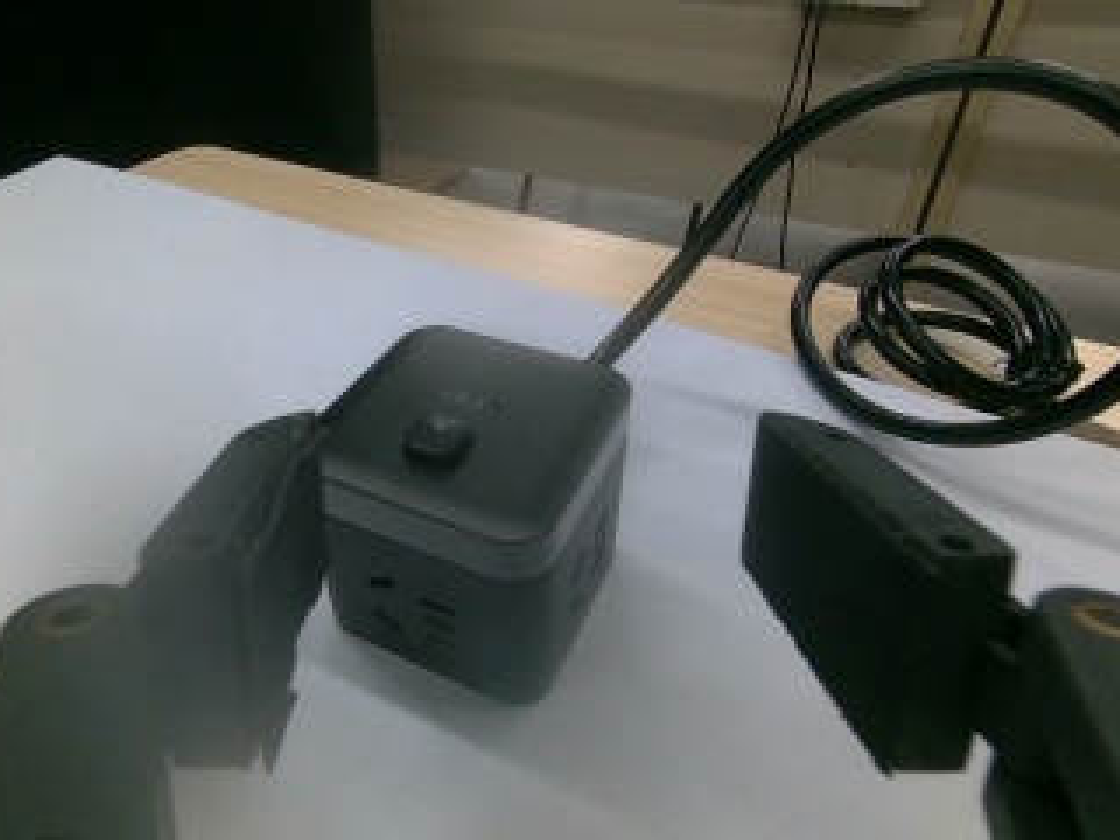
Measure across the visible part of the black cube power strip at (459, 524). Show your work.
True size ≈ 7.8 cm
Endpoints: (425, 666), (503, 343)
Size in the image = sqrt((503 - 425)^2 + (666 - 343)^2) = 332 px
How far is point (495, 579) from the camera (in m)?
0.15
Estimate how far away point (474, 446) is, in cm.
15.5
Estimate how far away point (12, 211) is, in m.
0.41
